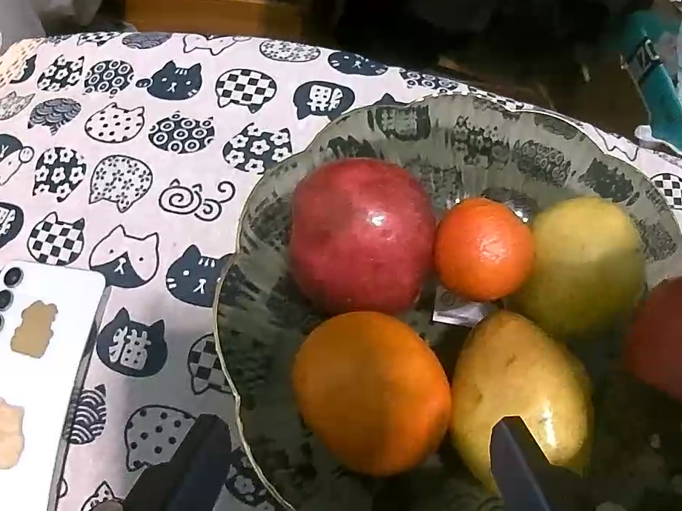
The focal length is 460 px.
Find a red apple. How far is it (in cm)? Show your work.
Position in the image: (361, 232)
Endpoints: (289, 232), (435, 241)
Size in pixels = √((435 − 289)² + (241 − 232)²) = 146 px
Real size ≈ 5.9 cm
Distance = focal length × real size / size in pixels = 460 × 5.9 / 146 = 18.6 cm
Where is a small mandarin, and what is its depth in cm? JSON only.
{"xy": [483, 247], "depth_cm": 17.7}
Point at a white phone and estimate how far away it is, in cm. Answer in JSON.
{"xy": [20, 395], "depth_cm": 17.4}
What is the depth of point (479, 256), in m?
0.177
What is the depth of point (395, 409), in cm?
15.0
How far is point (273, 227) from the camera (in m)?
0.206
